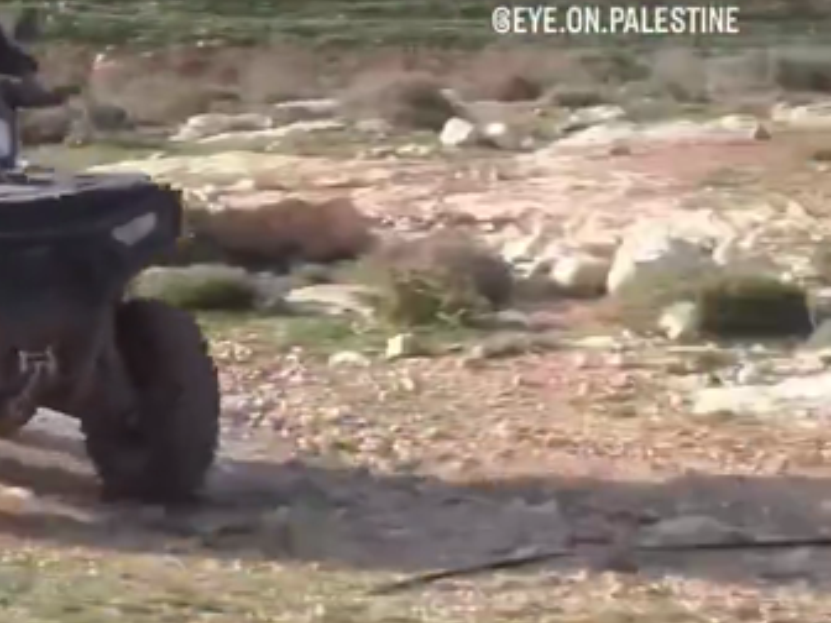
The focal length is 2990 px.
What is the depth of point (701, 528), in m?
9.71
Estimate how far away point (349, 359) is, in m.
13.24
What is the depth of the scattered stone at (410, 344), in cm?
1353.9
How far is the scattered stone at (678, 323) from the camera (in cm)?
1421.9
